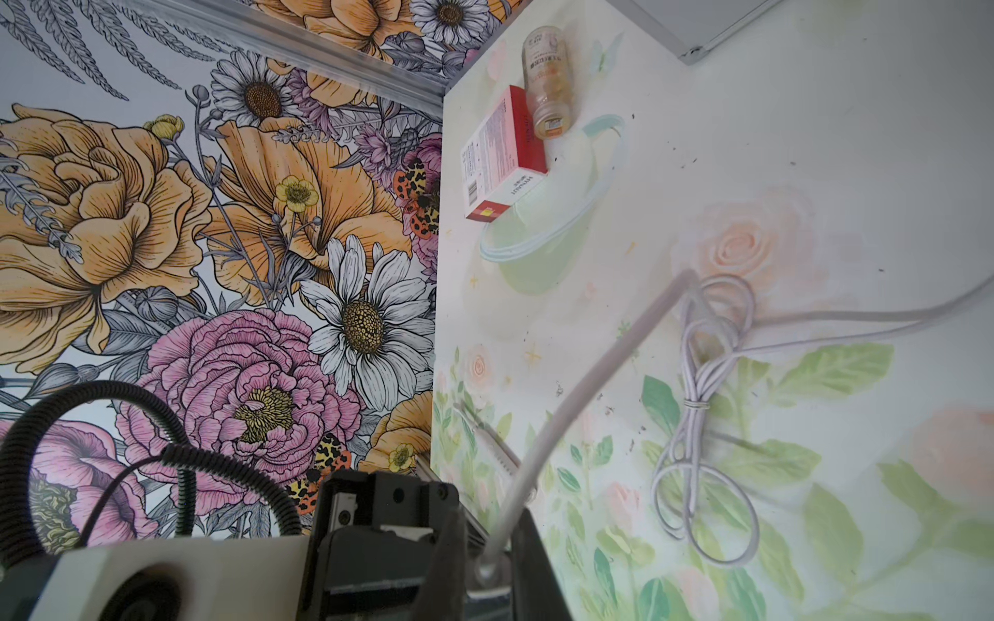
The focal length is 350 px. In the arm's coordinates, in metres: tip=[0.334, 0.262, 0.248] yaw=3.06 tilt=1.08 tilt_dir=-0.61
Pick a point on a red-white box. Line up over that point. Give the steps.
Red-white box: pixel (505, 169)
Where the gripper would land: (814, 413)
Gap right in the image ≈ -0.271 m
Gap up in the image ≈ 0.228 m
Image right, in the arm's axes = (cos(yaw), sin(yaw)) = (cos(3.06), sin(3.06)) = (-0.997, 0.082)
Image up, in the arm's axes = (-sin(yaw), cos(yaw)) = (-0.082, -0.997)
Move = gap right * image right + gap up * image up = -0.271 * (-0.997, 0.082) + 0.228 * (-0.082, -0.997) = (0.251, -0.250) m
Target = tip + move = (0.334, 0.262) + (0.251, -0.250) = (0.585, 0.012) m
Length of the move = sqrt(0.251^2 + (-0.250)^2) = 0.354 m
Already lined up (within 0.02 m)? 0.354 >= 0.02, so no
